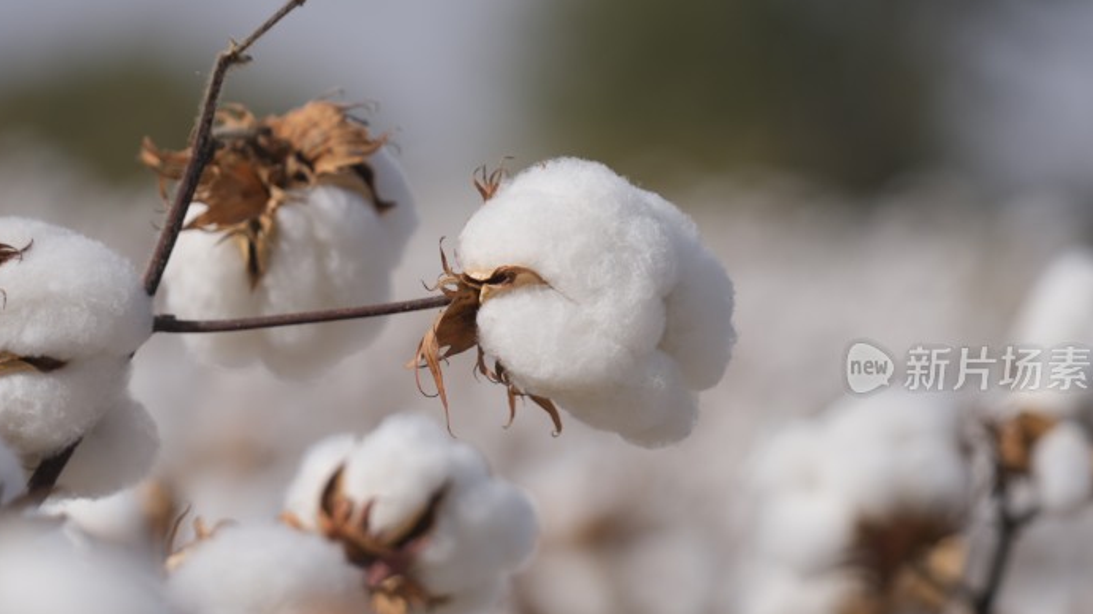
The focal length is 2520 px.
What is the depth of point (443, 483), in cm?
65.1
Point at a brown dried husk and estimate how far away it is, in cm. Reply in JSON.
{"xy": [272, 170], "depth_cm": 64.3}
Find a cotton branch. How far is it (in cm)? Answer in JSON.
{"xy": [206, 141], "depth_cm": 59.6}
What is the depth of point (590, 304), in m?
0.564
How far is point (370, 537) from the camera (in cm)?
63.6
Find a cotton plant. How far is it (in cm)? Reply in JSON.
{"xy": [589, 301], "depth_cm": 56.5}
